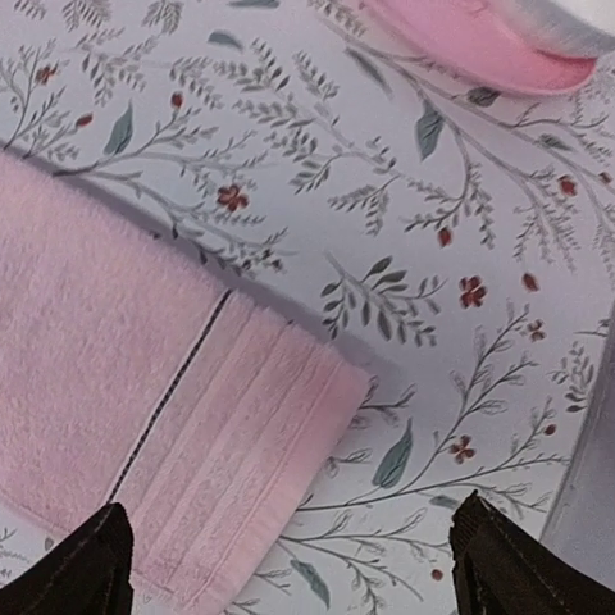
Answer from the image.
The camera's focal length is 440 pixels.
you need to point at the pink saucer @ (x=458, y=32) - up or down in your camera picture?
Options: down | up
up
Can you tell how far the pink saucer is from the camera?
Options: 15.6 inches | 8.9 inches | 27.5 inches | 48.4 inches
8.9 inches
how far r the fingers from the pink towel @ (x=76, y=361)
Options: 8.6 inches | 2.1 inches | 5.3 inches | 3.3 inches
5.3 inches
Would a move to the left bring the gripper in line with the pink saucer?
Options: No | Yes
No
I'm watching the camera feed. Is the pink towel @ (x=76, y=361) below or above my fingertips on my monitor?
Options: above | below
above
